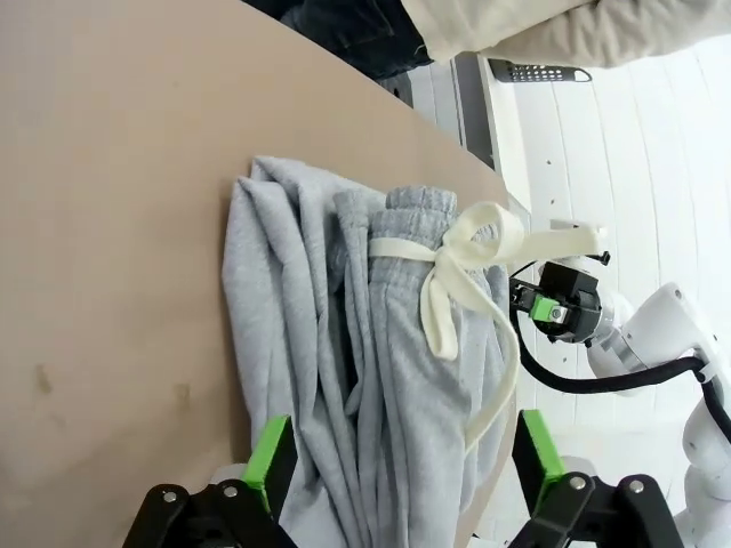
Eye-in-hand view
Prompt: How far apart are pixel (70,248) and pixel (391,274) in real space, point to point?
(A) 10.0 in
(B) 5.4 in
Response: (B)

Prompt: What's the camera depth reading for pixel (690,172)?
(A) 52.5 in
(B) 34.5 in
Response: (A)

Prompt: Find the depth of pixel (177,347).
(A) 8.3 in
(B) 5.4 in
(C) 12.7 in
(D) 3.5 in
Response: (B)

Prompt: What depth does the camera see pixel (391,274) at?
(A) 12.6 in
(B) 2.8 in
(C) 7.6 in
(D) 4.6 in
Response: (C)

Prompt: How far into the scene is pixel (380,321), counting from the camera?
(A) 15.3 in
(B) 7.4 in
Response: (B)

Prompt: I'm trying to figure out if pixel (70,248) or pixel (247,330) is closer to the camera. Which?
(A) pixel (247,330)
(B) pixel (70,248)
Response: (B)

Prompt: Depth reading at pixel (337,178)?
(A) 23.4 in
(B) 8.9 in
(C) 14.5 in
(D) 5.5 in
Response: (B)

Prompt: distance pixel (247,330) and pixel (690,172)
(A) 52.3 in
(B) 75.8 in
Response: (B)

